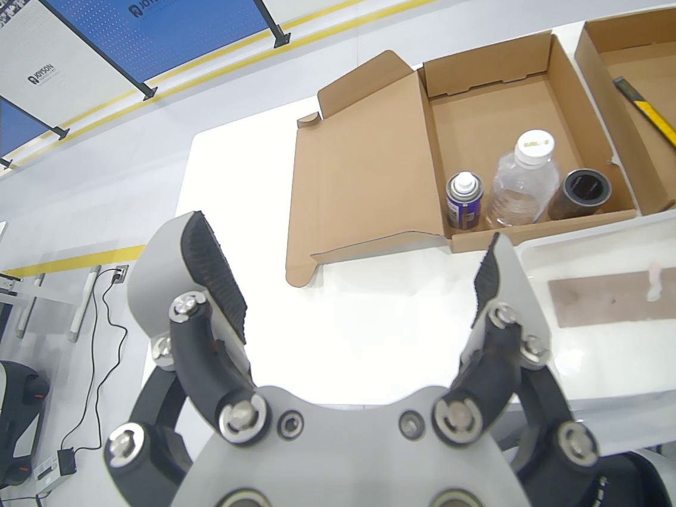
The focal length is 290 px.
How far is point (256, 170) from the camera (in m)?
0.604
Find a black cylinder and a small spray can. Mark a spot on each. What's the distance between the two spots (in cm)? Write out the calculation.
Black cylinder: pixel (583, 192), depth ~ 33.8 cm
Small spray can: pixel (464, 189), depth ~ 34.0 cm
Gap in the image plane ~ 14.8 cm
Depth gap = 34.0 - 33.8 = 0.2 cm
Distance = sqrt(gap in the image plane**2 + depth gap**2) = sqrt(14.8**2 + 0.2**2) = 14.8 cm
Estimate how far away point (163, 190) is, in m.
1.919
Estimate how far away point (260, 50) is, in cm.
227.3
